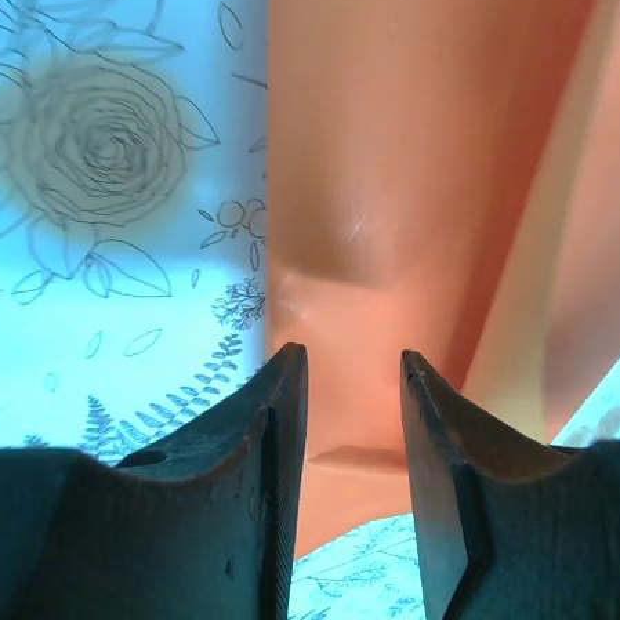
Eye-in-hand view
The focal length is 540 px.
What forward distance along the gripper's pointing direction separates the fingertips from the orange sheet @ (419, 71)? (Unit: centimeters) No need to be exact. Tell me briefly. 8 cm.
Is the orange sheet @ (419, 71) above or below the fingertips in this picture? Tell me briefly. In the picture, the orange sheet @ (419, 71) is above the fingertips.
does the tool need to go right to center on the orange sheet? Yes.
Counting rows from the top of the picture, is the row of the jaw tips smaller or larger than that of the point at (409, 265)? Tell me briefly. The row number is larger for the jaw tips.
